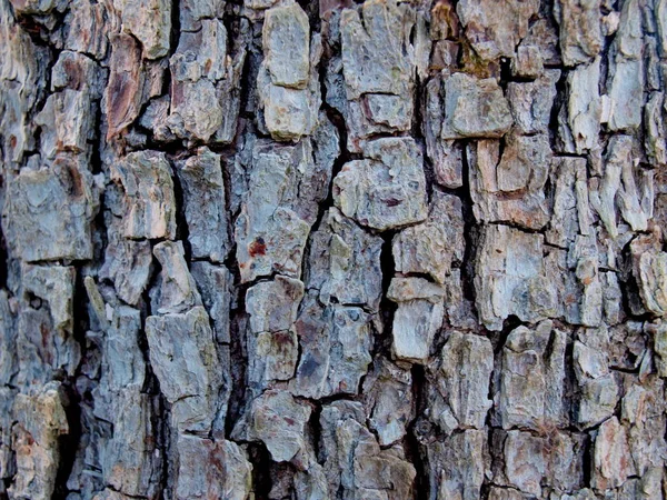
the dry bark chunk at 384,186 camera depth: 40.8 centimeters
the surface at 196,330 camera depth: 41.3 centimeters
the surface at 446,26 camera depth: 41.3 centimeters
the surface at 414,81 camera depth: 41.2 centimeters
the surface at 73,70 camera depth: 44.5 centimeters
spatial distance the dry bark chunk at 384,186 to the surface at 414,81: 4.6 centimeters
